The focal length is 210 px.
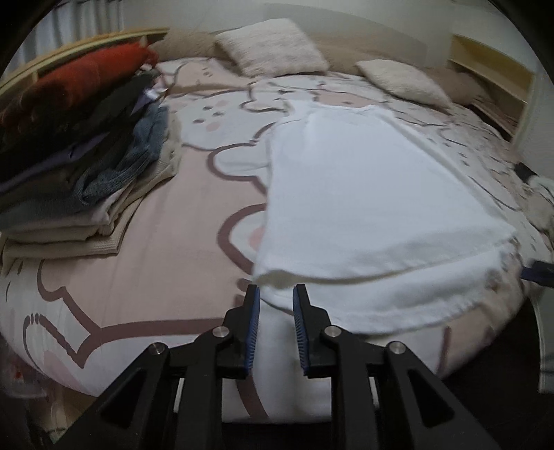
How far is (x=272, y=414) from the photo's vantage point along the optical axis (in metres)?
0.102

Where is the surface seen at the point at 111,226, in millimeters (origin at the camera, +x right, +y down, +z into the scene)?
(-157, -11, 160)

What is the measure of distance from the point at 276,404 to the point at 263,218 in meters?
0.160

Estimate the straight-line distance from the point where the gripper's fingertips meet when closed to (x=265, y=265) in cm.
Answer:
3.5

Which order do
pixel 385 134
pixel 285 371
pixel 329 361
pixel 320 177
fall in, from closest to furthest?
pixel 329 361, pixel 285 371, pixel 320 177, pixel 385 134

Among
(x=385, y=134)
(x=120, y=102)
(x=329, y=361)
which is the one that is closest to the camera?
(x=329, y=361)

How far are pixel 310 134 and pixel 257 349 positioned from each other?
0.331 meters

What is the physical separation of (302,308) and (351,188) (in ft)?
0.625

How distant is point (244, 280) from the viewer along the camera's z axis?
0.514 ft

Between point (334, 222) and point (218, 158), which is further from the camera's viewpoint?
point (218, 158)

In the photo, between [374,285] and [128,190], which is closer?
[374,285]

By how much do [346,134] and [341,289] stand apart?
0.301 m

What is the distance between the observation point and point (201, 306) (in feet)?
0.462

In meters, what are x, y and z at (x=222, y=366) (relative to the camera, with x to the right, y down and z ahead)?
(-0.019, 0.046, 0.064)

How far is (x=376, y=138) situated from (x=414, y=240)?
0.255m

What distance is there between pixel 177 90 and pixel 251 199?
1.818 feet

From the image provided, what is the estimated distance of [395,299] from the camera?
152 millimetres

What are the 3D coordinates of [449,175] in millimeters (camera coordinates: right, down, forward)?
(329, -117, 288)

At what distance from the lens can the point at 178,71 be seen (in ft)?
1.559

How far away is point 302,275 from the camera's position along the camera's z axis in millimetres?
159

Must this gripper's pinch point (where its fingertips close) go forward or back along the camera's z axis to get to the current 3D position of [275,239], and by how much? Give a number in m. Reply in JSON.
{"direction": "forward", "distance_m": 0.054}

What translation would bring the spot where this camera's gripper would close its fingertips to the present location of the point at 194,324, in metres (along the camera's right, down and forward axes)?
(-0.055, 0.026, 0.001)

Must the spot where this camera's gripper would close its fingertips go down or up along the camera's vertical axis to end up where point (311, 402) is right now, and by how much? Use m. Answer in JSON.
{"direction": "down", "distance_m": 0.075}

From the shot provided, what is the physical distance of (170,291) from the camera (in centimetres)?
14.5

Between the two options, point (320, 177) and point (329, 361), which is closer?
point (329, 361)

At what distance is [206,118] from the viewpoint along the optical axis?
0.380 meters

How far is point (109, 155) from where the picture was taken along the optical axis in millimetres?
163
